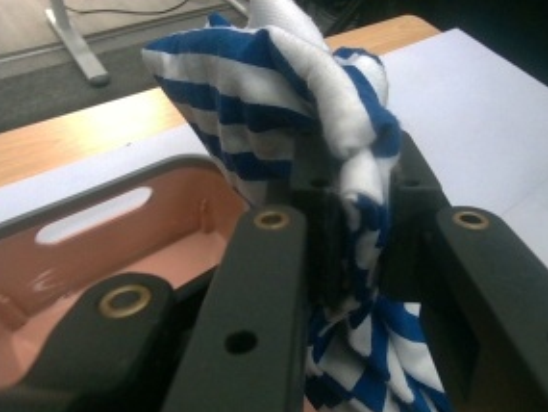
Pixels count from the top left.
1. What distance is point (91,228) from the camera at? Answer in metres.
Point (91,228) sits about 0.333 metres away.
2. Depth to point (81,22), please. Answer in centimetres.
Estimated at 183.1 centimetres.
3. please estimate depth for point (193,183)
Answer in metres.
Depth: 0.353 metres.
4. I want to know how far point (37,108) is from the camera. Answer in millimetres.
About 1480 millimetres from the camera.
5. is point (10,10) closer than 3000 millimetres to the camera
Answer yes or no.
yes
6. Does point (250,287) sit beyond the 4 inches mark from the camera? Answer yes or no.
no
